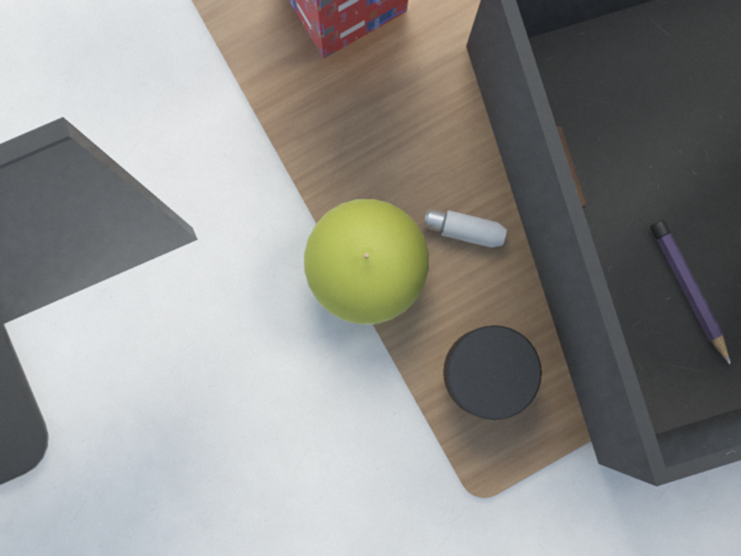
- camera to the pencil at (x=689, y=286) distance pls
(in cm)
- 85.3 cm
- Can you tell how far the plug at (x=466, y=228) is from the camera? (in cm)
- 85.0 cm
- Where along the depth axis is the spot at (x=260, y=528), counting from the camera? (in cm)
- 85.4 cm
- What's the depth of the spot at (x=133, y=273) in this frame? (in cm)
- 86.7 cm
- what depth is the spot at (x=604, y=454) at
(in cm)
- 82.1 cm
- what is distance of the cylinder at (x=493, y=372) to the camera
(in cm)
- 81.6 cm
